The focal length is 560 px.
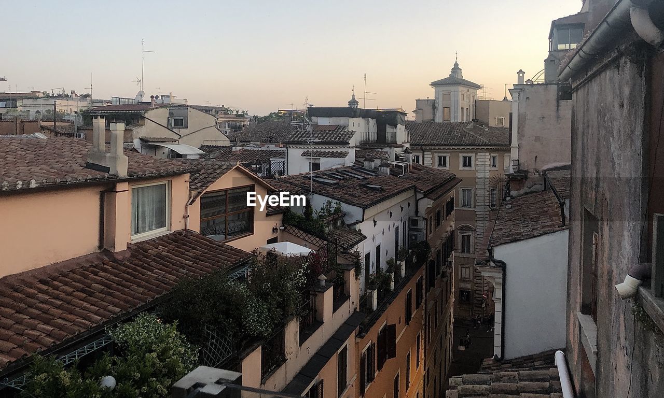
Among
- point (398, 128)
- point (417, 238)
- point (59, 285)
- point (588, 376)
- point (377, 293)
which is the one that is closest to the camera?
point (588, 376)

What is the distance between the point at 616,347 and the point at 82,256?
23.0 feet

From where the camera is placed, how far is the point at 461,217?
125ft

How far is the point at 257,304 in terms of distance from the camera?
824cm

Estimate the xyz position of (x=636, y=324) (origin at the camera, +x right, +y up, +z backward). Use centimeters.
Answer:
(200, -82, -369)

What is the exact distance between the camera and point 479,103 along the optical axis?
200 feet

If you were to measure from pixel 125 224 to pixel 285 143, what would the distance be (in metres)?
17.1

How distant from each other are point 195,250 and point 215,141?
31.5 meters

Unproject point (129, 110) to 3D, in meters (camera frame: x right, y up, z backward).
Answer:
(-13.38, 5.89, -37.12)

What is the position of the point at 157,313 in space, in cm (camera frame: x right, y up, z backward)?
(-228, -151, -736)

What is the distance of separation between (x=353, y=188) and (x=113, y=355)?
12193 mm

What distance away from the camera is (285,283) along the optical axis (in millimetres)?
9156

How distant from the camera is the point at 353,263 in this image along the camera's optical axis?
13500 mm

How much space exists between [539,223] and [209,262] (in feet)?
21.5

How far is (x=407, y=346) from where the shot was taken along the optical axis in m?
19.6

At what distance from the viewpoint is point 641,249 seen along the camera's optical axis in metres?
3.71

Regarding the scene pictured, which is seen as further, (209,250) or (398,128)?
(398,128)

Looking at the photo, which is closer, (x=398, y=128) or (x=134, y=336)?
(x=134, y=336)

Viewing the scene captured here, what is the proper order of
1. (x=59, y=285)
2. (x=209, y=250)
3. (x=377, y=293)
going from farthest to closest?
(x=377, y=293), (x=209, y=250), (x=59, y=285)

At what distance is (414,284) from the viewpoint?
20.4 metres

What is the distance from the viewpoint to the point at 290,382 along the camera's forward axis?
9.62m

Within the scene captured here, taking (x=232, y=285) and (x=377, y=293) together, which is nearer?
(x=232, y=285)

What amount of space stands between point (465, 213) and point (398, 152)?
8850 mm
